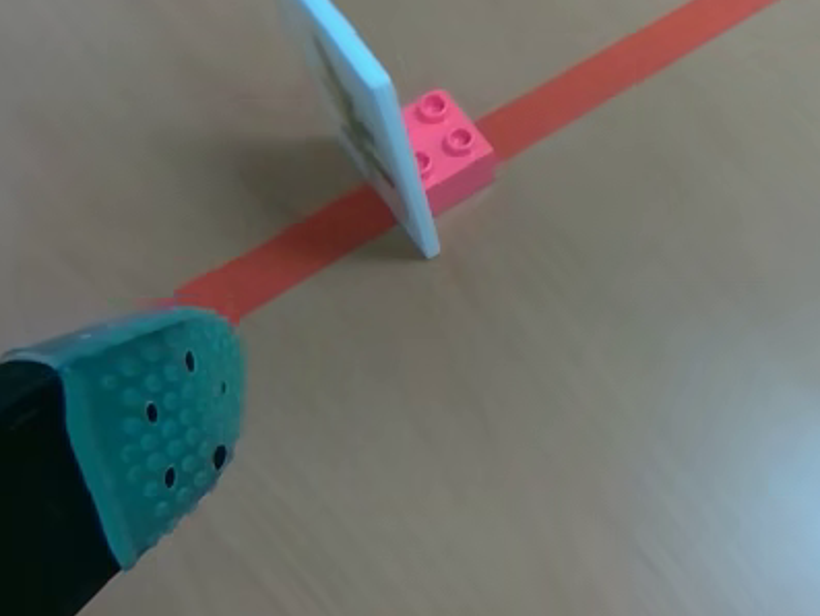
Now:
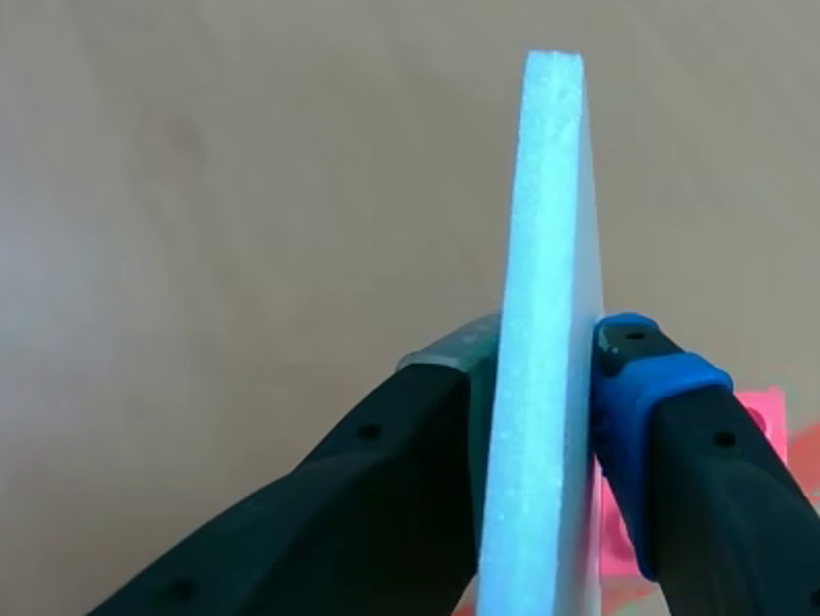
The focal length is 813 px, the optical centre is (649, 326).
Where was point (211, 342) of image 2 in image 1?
[152, 3]
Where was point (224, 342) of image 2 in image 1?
[163, 1]
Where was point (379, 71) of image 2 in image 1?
out of view
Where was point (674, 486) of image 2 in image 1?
on the gripper
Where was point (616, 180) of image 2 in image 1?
out of view
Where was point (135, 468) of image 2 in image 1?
[115, 105]
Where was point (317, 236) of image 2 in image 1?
out of view
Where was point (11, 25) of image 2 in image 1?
out of view
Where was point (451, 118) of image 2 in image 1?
out of view
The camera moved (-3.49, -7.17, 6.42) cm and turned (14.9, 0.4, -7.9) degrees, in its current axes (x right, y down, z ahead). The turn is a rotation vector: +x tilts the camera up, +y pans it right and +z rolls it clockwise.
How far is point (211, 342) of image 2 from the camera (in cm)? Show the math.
Match in image 1: (152, 3)
Lens distortion: too large to triangulate
Depth by eye ≈ 26.6 cm
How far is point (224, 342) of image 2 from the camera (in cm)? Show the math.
Match in image 1: (163, 1)
Lens distortion: too large to triangulate
Depth by eye ≈ 26.6 cm
